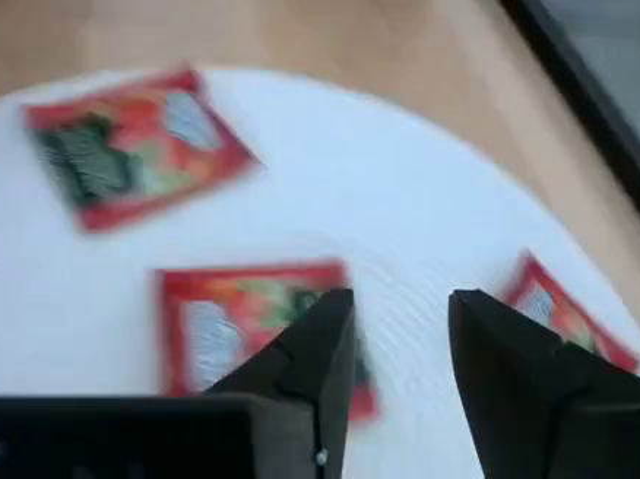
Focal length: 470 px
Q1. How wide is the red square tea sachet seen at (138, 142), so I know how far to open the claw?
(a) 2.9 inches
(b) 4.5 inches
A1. (a)

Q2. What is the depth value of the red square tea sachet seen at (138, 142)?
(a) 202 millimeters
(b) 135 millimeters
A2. (a)

